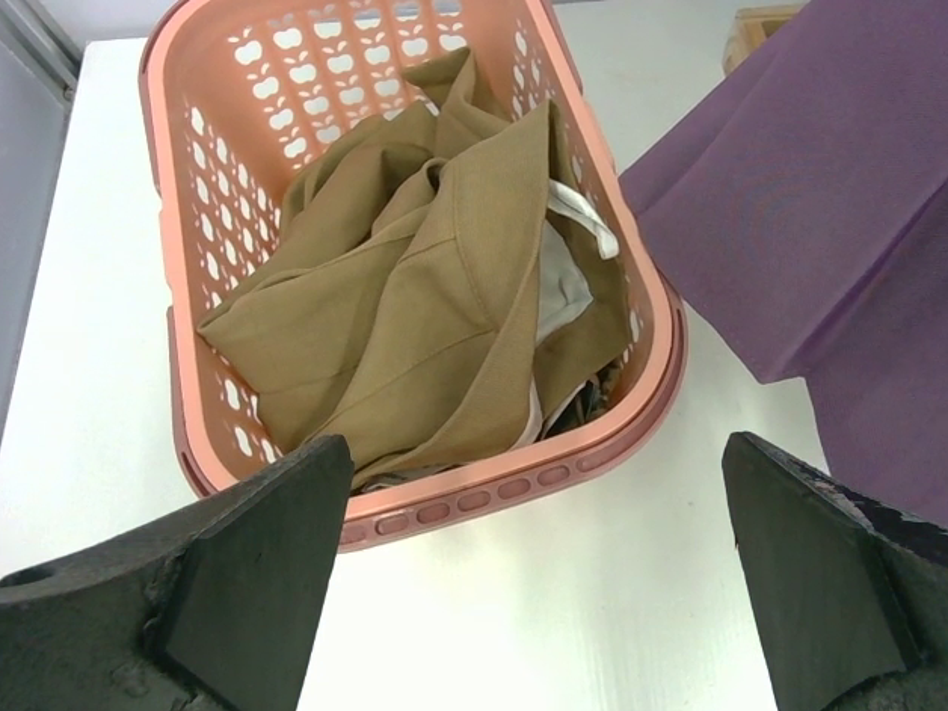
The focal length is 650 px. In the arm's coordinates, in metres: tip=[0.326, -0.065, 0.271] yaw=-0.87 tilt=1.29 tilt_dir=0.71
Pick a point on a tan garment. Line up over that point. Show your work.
Tan garment: at (376, 335)
Spot straight below the gripper: (552, 570)
Error right in the picture ≈ -0.068 m
Error up in the picture ≈ 0.074 m
Picture right, in the arm's axes = (cos(yaw), sin(yaw)) = (cos(-0.87), sin(-0.87)) = (0.645, -0.764)
Picture up, in the arm's axes = (-sin(yaw), cos(yaw)) = (0.764, 0.645)
Move = error right * picture right + error up * picture up = -0.068 * (0.645, -0.764) + 0.074 * (0.764, 0.645) = (0.013, 0.100) m
New position = tip + move = (0.326, -0.065) + (0.013, 0.100) = (0.339, 0.035) m
Distance to move = sqrt(0.013^2 + 0.100^2) = 0.101 m
Lined up before moving (within 0.02 m)? 0.101 >= 0.02, so no
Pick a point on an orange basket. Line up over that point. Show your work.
Orange basket: at (269, 71)
Spot straight below the gripper: (552, 570)
Error right in the picture ≈ -0.153 m
Error up in the picture ≈ 0.252 m
Picture right, in the arm's axes = (cos(yaw), sin(yaw)) = (cos(-0.87), sin(-0.87)) = (0.645, -0.764)
Picture up, in the arm's axes = (-sin(yaw), cos(yaw)) = (0.764, 0.645)
Move = error right * picture right + error up * picture up = -0.153 * (0.645, -0.764) + 0.252 * (0.764, 0.645) = (0.094, 0.279) m
New position = tip + move = (0.326, -0.065) + (0.094, 0.279) = (0.420, 0.214) m
Distance to move = sqrt(0.094^2 + 0.279^2) = 0.294 m
Lined up before moving (within 0.02 m)? 0.294 >= 0.02, so no
